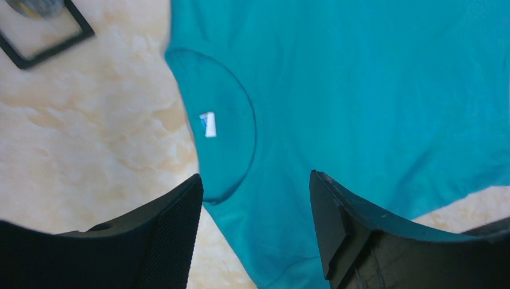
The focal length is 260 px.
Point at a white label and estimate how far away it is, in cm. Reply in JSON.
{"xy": [207, 124], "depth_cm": 28.8}
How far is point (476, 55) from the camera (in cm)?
43.0
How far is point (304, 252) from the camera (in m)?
0.336
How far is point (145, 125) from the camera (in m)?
0.269
